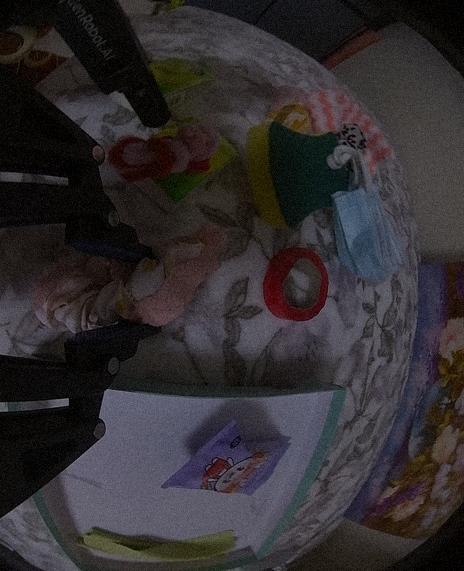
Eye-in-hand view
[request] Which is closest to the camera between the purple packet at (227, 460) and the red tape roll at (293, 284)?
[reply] The purple packet.
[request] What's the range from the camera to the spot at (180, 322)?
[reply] 132 mm.
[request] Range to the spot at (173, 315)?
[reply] 102 mm.
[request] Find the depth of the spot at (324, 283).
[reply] 158 mm.
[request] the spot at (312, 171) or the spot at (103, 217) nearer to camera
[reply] The spot at (103, 217).
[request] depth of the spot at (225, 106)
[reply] 156 mm.
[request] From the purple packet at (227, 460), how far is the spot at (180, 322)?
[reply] 92 mm.
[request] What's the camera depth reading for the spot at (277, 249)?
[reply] 161 mm.
